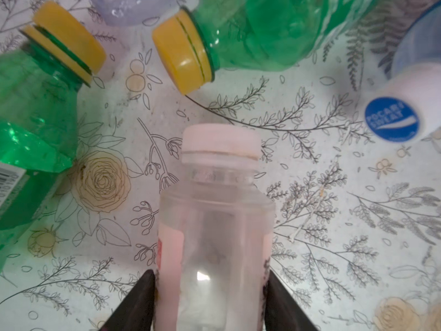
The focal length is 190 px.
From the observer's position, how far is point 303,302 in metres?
0.129

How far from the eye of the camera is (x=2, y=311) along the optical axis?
11.3cm

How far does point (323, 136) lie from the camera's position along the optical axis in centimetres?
13.2

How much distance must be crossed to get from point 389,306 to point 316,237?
7.0cm

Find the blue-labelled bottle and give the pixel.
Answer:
(421,43)

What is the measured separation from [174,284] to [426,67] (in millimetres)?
136

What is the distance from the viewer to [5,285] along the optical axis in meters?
0.113

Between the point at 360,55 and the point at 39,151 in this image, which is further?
the point at 360,55

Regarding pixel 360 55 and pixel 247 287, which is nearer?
pixel 247 287

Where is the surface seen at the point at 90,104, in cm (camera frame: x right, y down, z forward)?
(-8.7, -3.8, 12.0)

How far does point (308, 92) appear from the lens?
13.1 centimetres

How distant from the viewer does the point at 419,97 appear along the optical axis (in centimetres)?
8.8

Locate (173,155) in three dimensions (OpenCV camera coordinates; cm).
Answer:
(-3.3, -0.6, 12.4)

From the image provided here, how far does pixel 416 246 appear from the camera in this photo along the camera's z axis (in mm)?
136

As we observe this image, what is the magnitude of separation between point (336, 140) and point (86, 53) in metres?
0.155

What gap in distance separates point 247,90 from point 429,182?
0.139 meters

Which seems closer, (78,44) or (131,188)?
(78,44)

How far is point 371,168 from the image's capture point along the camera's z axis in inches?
5.28
